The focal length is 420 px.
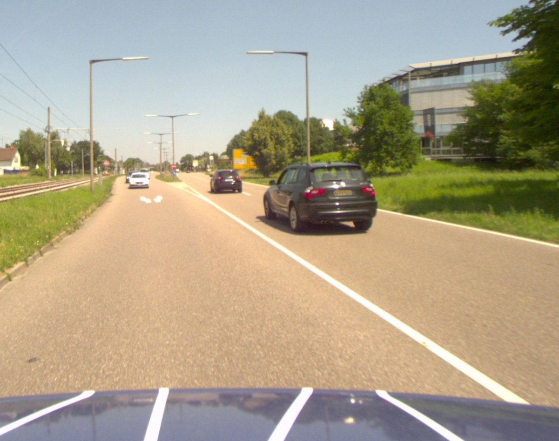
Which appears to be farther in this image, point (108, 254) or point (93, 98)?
point (93, 98)

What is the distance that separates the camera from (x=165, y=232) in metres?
11.2

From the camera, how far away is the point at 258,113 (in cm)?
6114

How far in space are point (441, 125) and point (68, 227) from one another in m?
65.0

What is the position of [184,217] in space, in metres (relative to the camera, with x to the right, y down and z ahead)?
(-3.49, -0.09, 14.89)

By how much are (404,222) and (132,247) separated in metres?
5.46

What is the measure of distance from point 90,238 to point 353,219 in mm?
6554

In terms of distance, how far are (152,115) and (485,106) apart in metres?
38.7

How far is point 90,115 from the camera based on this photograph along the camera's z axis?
79.1 feet

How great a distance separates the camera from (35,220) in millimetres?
10127

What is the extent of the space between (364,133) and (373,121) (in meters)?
2.18

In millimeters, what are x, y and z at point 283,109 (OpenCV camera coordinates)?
(-74, -19806, 77304)

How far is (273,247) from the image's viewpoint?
9195mm

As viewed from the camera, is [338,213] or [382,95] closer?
[338,213]

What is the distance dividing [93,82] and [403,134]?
31.3 meters

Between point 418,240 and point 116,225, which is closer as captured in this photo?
point 418,240

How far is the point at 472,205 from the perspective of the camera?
53.2 feet

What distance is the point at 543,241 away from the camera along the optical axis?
32.8ft

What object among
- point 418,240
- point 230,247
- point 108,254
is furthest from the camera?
point 418,240

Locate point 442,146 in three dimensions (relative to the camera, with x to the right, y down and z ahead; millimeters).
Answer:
(21658, -10830, 68032)

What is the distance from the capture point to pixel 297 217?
33.6 feet

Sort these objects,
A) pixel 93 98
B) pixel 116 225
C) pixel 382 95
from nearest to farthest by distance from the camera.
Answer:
pixel 116 225 < pixel 93 98 < pixel 382 95

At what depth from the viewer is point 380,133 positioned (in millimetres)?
44527
